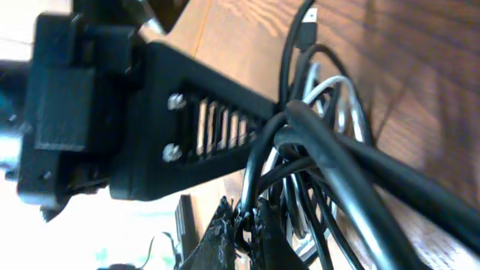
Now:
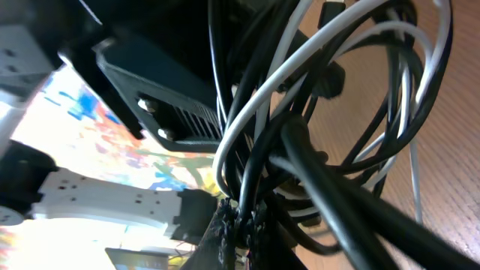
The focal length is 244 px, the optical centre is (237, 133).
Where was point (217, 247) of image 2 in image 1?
on the gripper
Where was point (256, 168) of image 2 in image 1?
moved
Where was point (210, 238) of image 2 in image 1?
on the gripper
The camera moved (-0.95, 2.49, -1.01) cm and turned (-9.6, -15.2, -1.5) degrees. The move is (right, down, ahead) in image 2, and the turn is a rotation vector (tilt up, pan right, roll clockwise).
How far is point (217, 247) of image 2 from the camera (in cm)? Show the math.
Match in image 1: it moves with the camera, so can't triangulate
Depth by eye: about 6.5 cm
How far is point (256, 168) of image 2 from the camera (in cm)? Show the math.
Match in image 1: it moved, so can't triangulate
Depth by eye: about 8.3 cm
